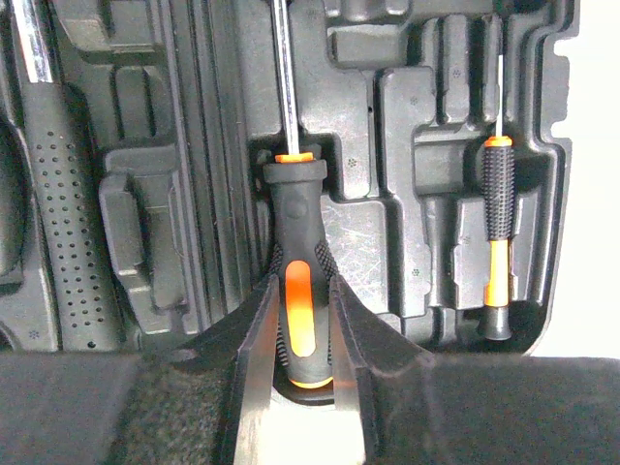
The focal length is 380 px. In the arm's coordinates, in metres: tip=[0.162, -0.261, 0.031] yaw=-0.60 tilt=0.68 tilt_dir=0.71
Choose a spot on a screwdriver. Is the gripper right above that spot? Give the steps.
Screwdriver: at (498, 159)
Going straight down, the gripper lands at: (302, 284)
Error right in the image ≈ 0.088 m
Error up in the image ≈ 0.049 m
Image right, in the arm's axes = (cos(yaw), sin(yaw)) = (cos(-0.60), sin(-0.60)) = (0.825, -0.565)
Image up, in the arm's axes = (-sin(yaw), cos(yaw)) = (0.565, 0.825)
Move = error right · image right + error up · image up = 0.088 · (0.825, -0.565) + 0.049 · (0.565, 0.825) = (0.100, -0.009) m
Goal = tip + move = (0.162, -0.261) + (0.100, -0.009) = (0.262, -0.270) m
Distance to move = √(0.100² + (-0.009)²) = 0.100 m
Lined up (within 0.02 m)? 0.100 ≥ 0.02, so no
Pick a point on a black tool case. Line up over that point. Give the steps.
Black tool case: at (170, 77)
Going straight down, the gripper lands at: (302, 284)
Error right in the image ≈ -0.046 m
Error up in the image ≈ 0.075 m
Image right, in the arm's axes = (cos(yaw), sin(yaw)) = (cos(-0.60), sin(-0.60)) = (0.825, -0.565)
Image up, in the arm's axes = (-sin(yaw), cos(yaw)) = (0.565, 0.825)
Move = error right · image right + error up · image up = -0.046 · (0.825, -0.565) + 0.075 · (0.565, 0.825) = (0.004, 0.088) m
Goal = tip + move = (0.162, -0.261) + (0.004, 0.088) = (0.166, -0.173) m
Distance to move = √(0.004² + 0.088²) = 0.088 m
Lined up to begin with (within 0.02 m)? 0.088 ≥ 0.02, so no
